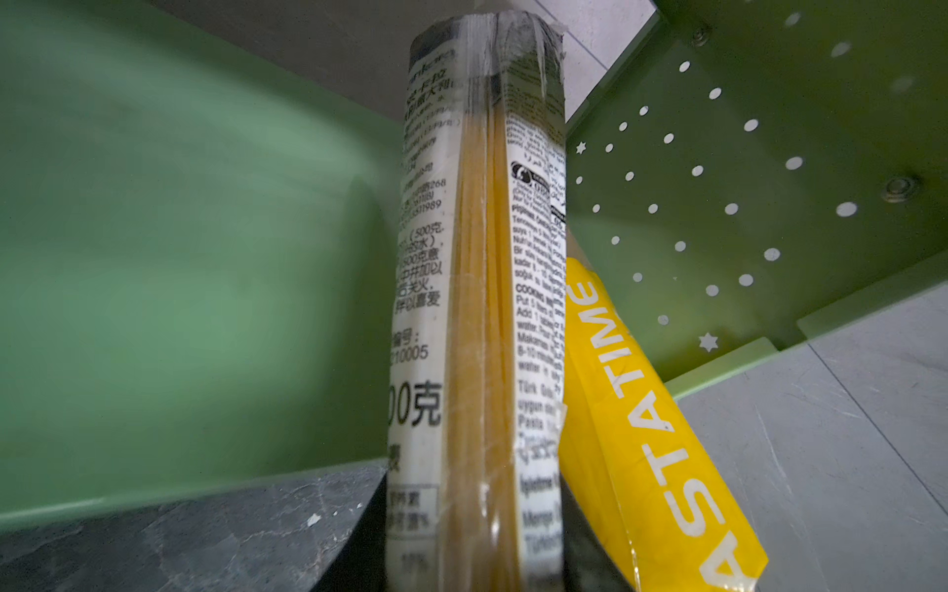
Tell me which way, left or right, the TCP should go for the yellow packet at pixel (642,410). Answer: right
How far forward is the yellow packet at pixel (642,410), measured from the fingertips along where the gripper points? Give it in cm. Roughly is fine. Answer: 3
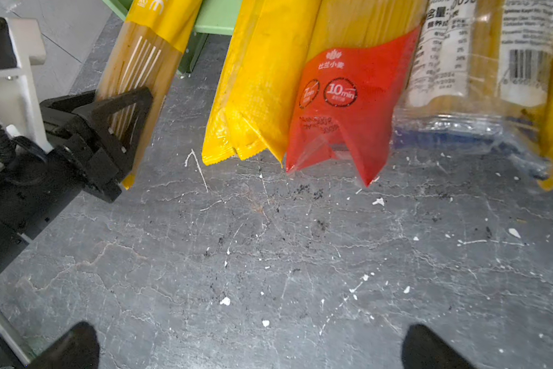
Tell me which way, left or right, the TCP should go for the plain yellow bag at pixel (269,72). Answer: right
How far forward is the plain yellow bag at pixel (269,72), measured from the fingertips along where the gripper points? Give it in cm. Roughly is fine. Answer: 18
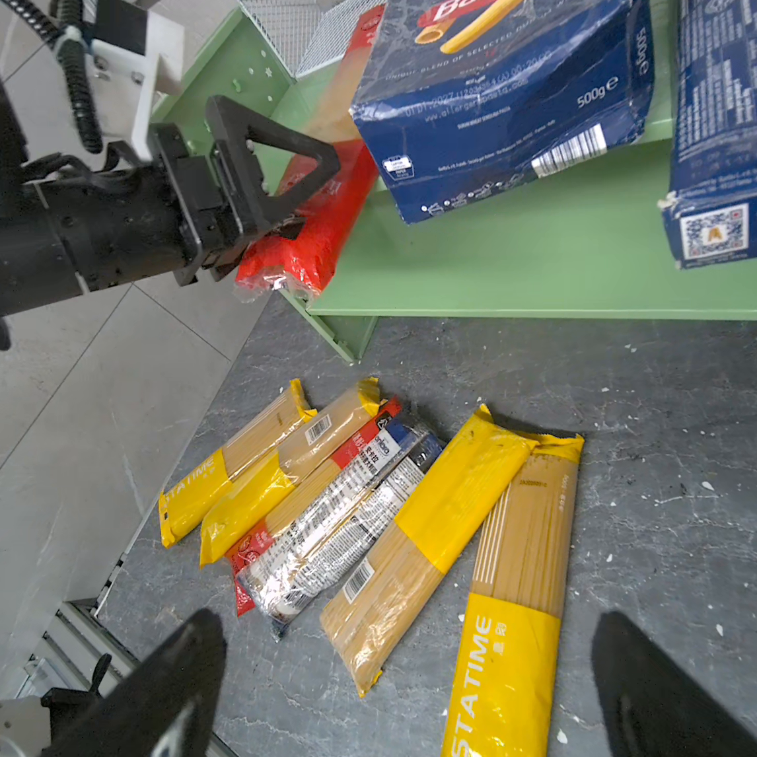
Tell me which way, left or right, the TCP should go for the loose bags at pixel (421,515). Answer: right
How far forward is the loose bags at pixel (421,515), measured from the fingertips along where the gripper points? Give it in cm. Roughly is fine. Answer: 28
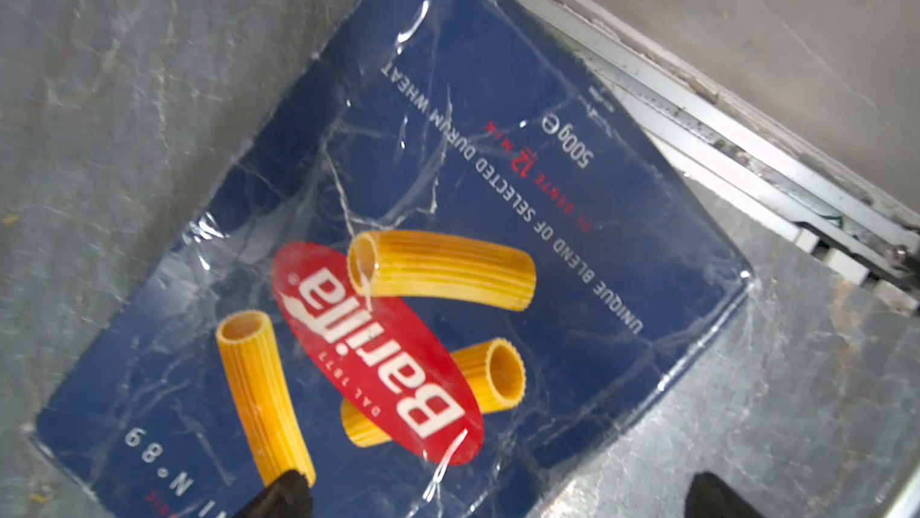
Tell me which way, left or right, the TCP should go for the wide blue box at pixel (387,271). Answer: left
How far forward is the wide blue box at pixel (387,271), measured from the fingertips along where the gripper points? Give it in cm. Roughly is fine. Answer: 5
